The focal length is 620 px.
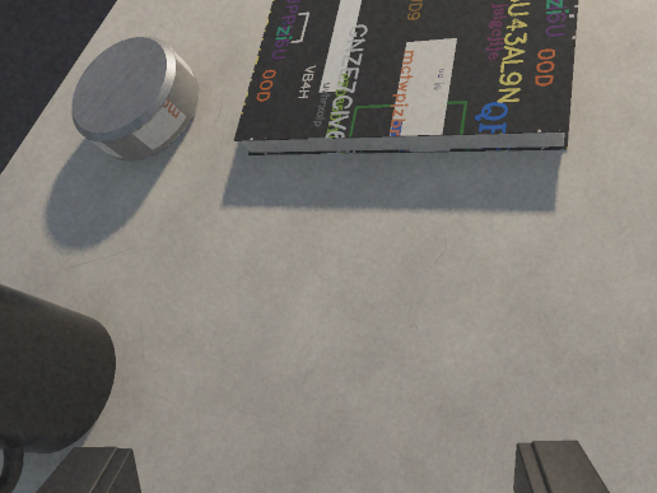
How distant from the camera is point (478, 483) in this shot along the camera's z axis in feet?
0.925

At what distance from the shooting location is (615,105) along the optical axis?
1.058 ft

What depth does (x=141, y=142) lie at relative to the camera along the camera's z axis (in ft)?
1.398

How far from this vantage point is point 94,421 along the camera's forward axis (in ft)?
1.246

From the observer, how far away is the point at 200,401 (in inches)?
14.05

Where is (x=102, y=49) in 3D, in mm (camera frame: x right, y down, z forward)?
(-180, -158, 515)

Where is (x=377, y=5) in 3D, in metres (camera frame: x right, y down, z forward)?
(0.031, -0.151, 0.390)

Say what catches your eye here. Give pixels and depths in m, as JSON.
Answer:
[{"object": "can", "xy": [135, 98], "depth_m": 0.422}, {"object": "book", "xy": [420, 52], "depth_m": 0.363}]

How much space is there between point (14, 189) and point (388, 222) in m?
0.306

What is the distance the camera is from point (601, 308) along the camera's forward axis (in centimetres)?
28.8

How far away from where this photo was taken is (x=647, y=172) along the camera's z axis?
30.2cm

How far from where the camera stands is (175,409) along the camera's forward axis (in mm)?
362
